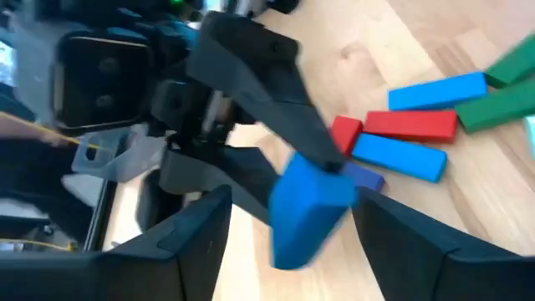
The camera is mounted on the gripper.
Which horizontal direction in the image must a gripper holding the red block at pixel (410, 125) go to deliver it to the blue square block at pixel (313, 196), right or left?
left

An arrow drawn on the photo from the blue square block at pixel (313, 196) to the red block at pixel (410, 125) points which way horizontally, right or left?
right

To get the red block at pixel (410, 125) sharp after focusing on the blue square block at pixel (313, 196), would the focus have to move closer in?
no

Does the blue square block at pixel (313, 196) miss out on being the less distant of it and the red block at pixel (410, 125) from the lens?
no

